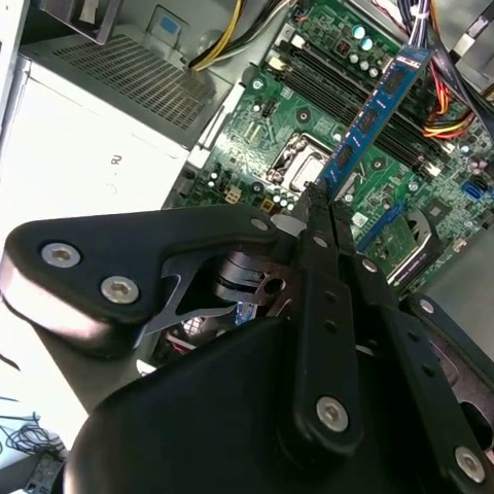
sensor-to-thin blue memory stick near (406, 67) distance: 0.16 m.
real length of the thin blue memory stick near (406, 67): 0.06 m.
